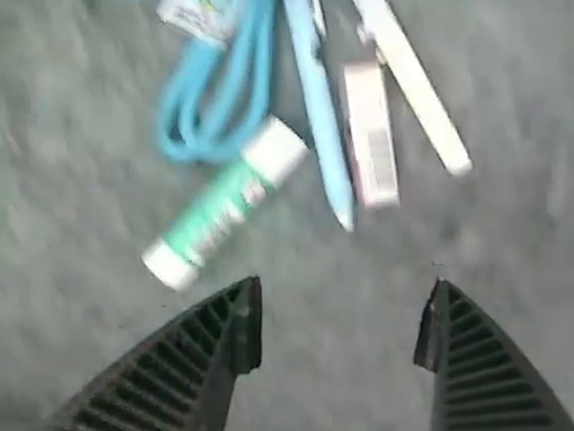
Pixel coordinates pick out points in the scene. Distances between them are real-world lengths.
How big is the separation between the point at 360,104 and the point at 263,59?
0.147 ft

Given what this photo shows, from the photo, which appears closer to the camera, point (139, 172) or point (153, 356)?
point (153, 356)

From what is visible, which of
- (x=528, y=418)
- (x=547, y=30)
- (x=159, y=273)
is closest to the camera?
(x=528, y=418)

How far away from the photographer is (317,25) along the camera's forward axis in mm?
252

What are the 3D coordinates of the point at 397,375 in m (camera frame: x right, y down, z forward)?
(0.051, 0.074, 0.275)

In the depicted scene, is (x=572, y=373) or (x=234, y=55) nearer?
(x=234, y=55)

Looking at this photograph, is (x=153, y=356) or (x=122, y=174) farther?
(x=122, y=174)

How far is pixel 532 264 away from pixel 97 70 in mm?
213

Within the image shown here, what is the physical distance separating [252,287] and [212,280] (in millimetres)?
136

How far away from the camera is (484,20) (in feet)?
0.866

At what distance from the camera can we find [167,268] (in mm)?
241

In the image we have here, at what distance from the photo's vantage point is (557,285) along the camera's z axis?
0.280 meters

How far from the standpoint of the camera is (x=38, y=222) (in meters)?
0.250

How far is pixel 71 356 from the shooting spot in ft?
0.850

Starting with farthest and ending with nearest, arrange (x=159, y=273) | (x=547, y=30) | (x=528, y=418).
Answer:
(x=547, y=30), (x=159, y=273), (x=528, y=418)

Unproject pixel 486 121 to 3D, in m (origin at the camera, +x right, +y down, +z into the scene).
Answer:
(0.091, -0.043, 0.268)

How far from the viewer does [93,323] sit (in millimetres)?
258

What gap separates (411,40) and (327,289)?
118mm

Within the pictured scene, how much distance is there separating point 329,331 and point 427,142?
0.318 feet

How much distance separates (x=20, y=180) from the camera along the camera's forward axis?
248 millimetres

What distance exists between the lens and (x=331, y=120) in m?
0.253

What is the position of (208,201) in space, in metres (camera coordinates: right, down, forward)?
(-0.032, -0.006, 0.242)

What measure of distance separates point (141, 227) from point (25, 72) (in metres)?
0.078
